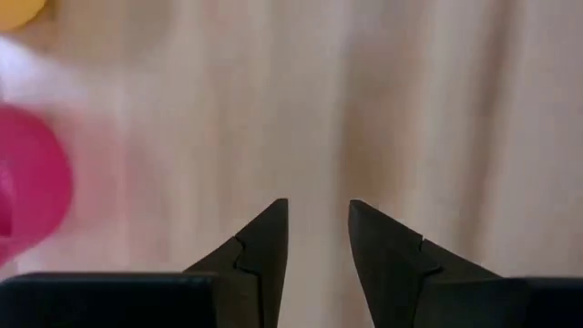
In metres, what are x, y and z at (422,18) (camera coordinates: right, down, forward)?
(0.070, -0.081, 0.159)

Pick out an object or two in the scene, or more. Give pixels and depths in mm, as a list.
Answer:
- pink bowl [32, 186]: 179 mm

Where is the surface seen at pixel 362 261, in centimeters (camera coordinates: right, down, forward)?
(2.1, 2.9, 9.1)

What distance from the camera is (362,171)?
0.175 meters

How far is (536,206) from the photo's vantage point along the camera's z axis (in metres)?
0.164

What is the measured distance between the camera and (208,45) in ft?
0.579

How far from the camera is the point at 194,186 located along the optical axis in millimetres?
190

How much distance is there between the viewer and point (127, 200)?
0.198 metres

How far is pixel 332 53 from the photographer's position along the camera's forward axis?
16.7cm

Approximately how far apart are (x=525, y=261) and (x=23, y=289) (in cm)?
21.7

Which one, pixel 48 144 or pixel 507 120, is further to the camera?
pixel 48 144

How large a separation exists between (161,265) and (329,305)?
4.58 inches

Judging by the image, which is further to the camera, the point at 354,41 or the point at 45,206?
the point at 45,206

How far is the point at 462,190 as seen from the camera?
0.168m

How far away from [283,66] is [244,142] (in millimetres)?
51

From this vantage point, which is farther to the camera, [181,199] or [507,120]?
[181,199]

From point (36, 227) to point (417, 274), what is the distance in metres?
0.236

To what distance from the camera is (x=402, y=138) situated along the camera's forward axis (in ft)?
0.554
